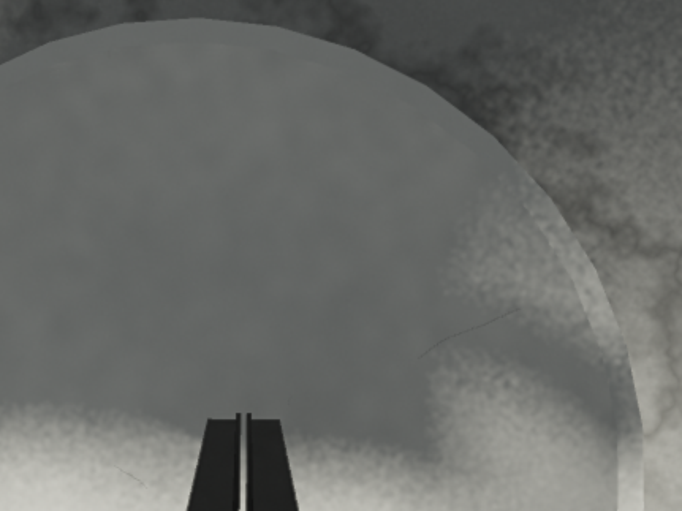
1. Measure the surface at (x=641, y=146) to the bowl at (x=179, y=296), straight line. A rough figure will do.
Approximately 7 cm
2. Depth of the bowl at (x=179, y=296) from the viewer? A rough figure will do.
Approximately 11 cm
3. what is distance of the surface at (x=391, y=246) to the camera
A rough figure will do.
Approximately 11 cm
4. How far apart, point to point, are the surface at (x=114, y=448) and the surface at (x=391, y=246)? A rough figure will do.
Approximately 6 cm
5. Estimate the distance from the camera to the surface at (x=610, y=238). A rough figure will do.
Approximately 11 cm
